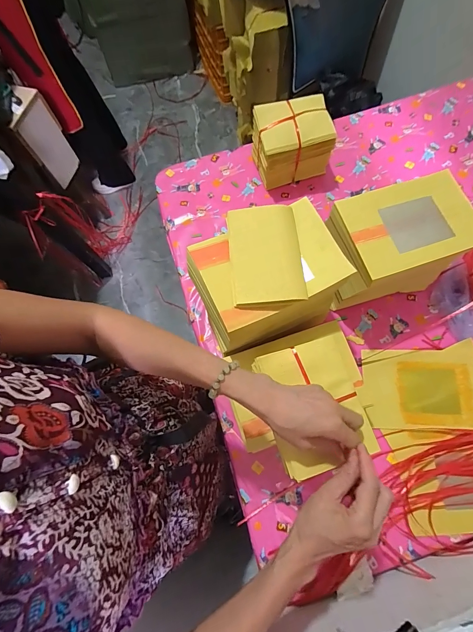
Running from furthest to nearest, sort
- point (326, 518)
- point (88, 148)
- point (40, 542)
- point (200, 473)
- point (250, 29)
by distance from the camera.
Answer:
point (88, 148), point (250, 29), point (200, 473), point (326, 518), point (40, 542)

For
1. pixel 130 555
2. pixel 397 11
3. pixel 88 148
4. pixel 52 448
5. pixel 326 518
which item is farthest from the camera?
pixel 88 148

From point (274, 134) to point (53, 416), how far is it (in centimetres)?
68.2

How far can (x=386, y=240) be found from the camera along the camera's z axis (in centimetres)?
51.8

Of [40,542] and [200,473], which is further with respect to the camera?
[200,473]

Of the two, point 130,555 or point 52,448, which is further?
point 130,555

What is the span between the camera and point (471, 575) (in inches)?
18.01

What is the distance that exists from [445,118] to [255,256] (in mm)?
726

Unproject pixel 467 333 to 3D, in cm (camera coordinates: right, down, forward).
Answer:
(47.7, 3.7, 61.6)

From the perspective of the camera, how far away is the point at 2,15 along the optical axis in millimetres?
1069

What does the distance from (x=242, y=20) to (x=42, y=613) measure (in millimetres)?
1782

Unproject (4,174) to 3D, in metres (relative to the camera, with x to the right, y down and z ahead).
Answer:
(-0.668, -0.408, 0.930)

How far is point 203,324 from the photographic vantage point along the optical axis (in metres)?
0.693

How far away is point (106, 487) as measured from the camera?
25.9cm

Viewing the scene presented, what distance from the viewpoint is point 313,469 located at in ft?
1.276

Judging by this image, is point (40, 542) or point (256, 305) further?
point (256, 305)

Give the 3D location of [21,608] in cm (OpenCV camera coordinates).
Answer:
(-11.7, 16.0, 17.1)

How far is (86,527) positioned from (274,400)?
8.28 inches

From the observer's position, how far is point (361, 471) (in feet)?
1.078

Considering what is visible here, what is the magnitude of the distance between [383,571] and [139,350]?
570mm

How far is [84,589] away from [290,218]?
0.501 metres

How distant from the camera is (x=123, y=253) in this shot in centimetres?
159.4

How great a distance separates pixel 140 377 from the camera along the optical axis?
18.60 inches
